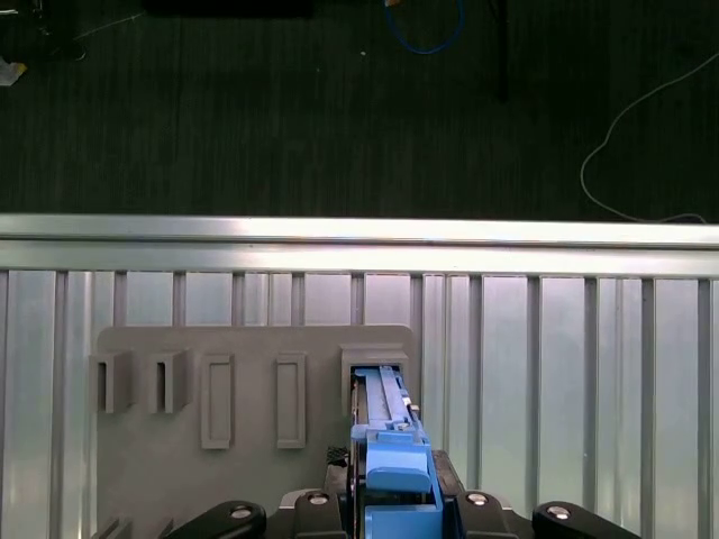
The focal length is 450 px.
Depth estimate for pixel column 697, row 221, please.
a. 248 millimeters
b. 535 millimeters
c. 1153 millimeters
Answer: c. 1153 millimeters
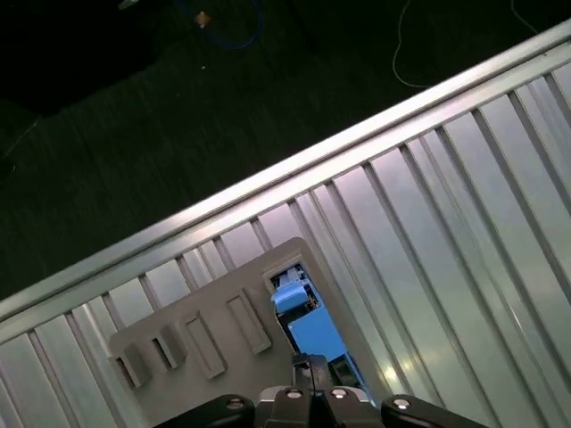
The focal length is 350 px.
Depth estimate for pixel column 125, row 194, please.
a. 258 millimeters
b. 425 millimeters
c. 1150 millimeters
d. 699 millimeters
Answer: c. 1150 millimeters
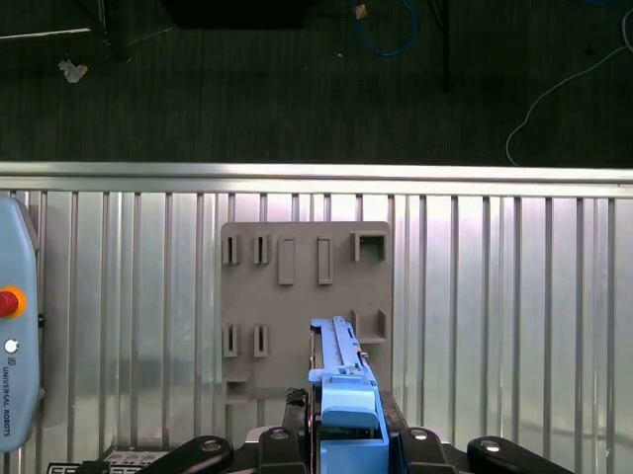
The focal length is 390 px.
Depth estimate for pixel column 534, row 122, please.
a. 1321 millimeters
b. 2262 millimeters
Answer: a. 1321 millimeters
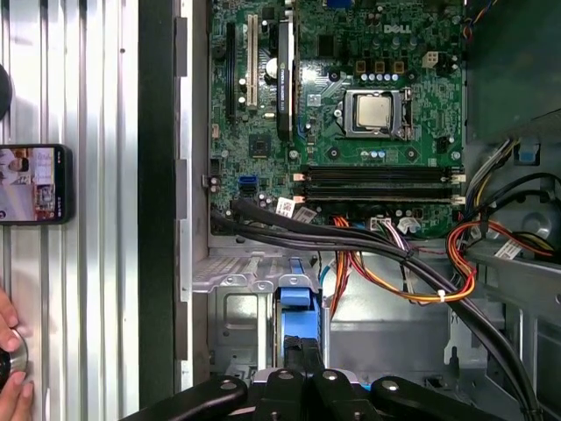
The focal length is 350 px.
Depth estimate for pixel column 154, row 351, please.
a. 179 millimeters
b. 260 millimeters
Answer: a. 179 millimeters
